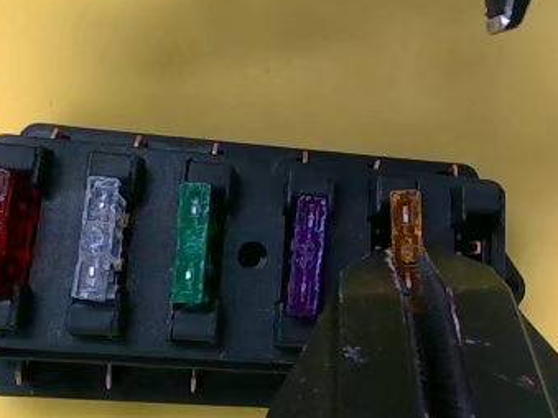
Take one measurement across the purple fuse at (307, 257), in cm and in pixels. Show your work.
Actual span ≈ 2.2 cm
Endpoints: (302, 318), (312, 197)
Span in the image = √((312 - 302)² + (318 - 197)²) = 121 px
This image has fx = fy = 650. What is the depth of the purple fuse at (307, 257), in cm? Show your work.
Distance = focal length · actual span / span in the image = 650 · 2.2 / 121 = 11.8 cm
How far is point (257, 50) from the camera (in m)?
0.152
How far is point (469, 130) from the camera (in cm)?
15.6
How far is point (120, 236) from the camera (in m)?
0.111
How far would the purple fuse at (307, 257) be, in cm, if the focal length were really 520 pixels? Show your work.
Distance = focal length · actual span / span in the image = 520 · 2.2 / 121 = 9.5 cm
